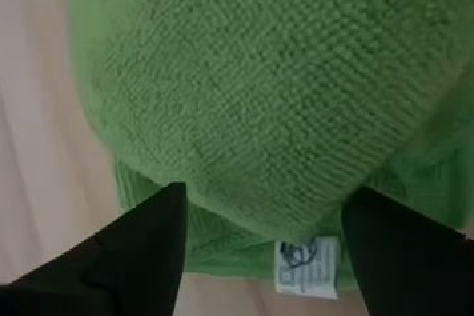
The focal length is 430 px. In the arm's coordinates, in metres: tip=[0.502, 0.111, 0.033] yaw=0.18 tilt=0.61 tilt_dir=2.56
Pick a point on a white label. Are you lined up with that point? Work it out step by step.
White label: pixel (308, 266)
Spot straight below the gripper: (275, 207)
Offset right in the picture ≈ 0.004 m
Offset up in the picture ≈ -0.018 m
Picture right, in the arm's axes = (cos(yaw), sin(yaw)) = (cos(0.18), sin(0.18)) = (0.984, 0.179)
Picture up, in the arm's axes = (-sin(yaw), cos(yaw)) = (-0.179, 0.984)
Move = offset right × picture right + offset up × picture up = 0.004 × (0.984, 0.179) + (-0.018) × (-0.179, 0.984) = (0.007, -0.017) m
New position = tip + move = (0.502, 0.111) + (0.007, -0.017) = (0.509, 0.094) m
Length of the move = √(0.007² + (-0.017)²) = 0.018 m
Lined up (within 0.02 m)? 0.018 < 0.02, so yes
